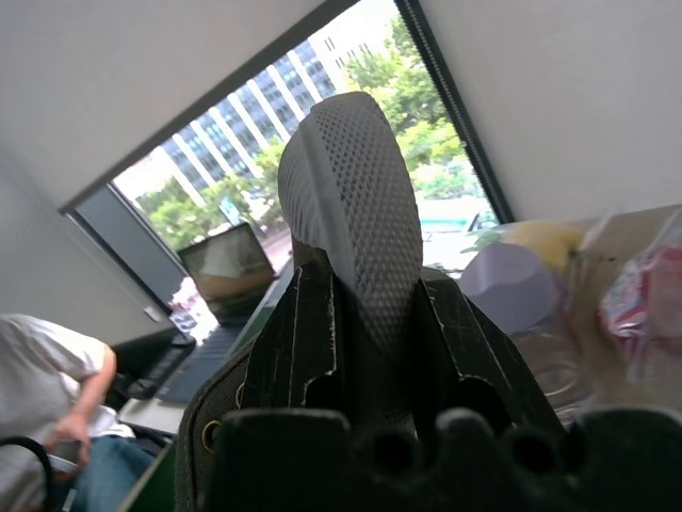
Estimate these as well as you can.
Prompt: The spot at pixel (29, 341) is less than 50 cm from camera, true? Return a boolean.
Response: false

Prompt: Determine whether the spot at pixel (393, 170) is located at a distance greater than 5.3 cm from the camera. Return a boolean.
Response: true

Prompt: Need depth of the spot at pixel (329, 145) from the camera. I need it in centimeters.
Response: about 8.7 cm

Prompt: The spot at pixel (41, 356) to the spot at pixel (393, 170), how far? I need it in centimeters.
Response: about 116.0 cm

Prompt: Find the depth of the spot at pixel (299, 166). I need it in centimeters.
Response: about 9.5 cm

